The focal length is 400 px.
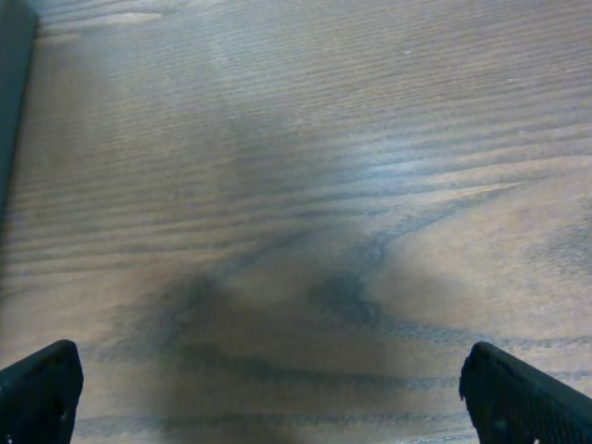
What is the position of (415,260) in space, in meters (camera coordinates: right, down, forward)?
(0.056, 0.018, 0.194)

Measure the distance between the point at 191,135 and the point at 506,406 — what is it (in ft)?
0.66

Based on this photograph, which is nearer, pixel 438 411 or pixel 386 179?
pixel 438 411

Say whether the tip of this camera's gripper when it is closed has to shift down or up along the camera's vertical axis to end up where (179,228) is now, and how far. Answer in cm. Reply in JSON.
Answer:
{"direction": "up", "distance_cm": 3.0}

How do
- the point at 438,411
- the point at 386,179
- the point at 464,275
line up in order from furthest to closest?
the point at 386,179
the point at 464,275
the point at 438,411

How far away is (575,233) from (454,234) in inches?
2.12

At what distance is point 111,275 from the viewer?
20.1cm

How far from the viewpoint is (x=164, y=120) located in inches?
9.28

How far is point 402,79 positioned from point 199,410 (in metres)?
0.20

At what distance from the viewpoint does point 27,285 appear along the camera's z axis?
0.20 m

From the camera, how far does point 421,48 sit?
24.2 centimetres

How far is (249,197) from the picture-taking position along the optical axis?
0.21m

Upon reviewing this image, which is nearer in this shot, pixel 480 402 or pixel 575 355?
pixel 480 402

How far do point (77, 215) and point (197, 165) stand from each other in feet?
0.24

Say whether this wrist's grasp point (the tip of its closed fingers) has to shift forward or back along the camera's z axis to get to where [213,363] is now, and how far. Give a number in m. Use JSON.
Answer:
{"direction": "forward", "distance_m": 0.087}

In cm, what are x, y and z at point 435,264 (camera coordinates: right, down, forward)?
(6.5, 2.0, 19.3)

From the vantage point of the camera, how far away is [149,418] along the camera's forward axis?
17.5 cm

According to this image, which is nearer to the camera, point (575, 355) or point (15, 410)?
point (15, 410)

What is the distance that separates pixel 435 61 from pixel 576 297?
14.4 centimetres

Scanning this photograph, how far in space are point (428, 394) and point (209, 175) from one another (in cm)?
15.1

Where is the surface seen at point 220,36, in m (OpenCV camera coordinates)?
(-0.050, -0.122, 0.258)

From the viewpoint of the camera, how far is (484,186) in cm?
20.6

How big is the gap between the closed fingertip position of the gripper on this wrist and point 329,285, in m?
0.10

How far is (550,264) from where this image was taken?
19.0cm

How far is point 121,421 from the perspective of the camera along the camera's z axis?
175 mm

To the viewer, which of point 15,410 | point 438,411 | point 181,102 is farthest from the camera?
point 181,102

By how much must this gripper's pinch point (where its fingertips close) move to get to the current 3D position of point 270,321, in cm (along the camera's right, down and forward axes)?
(-0.4, 1.3, 9.3)
